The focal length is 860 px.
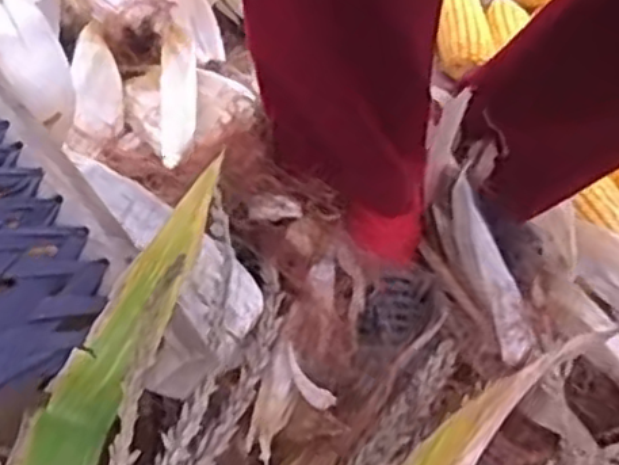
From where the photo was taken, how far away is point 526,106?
0.590m

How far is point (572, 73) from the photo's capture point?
0.565 meters

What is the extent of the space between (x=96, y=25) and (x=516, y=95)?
34.7cm

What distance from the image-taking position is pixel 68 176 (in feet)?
1.417

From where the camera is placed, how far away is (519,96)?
59.3cm

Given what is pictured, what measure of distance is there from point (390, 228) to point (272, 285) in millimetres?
147

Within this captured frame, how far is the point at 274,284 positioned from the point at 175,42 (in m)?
0.285

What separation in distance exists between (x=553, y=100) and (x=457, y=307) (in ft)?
0.474

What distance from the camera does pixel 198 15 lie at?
0.855 m

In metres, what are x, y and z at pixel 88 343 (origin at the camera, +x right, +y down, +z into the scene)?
(-0.094, 0.047, 0.358)

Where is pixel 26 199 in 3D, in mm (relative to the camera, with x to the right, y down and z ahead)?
(-143, -16, 415)

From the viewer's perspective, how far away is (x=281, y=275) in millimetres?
511

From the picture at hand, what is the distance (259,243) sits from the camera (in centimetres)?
52.2

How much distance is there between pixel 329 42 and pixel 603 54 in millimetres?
185

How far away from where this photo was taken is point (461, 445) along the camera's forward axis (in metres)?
0.374

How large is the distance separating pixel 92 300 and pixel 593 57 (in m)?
0.348

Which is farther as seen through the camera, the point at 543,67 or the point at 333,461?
the point at 543,67

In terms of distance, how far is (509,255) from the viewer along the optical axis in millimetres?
589

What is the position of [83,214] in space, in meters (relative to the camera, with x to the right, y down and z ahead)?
(-0.113, -0.009, 0.414)
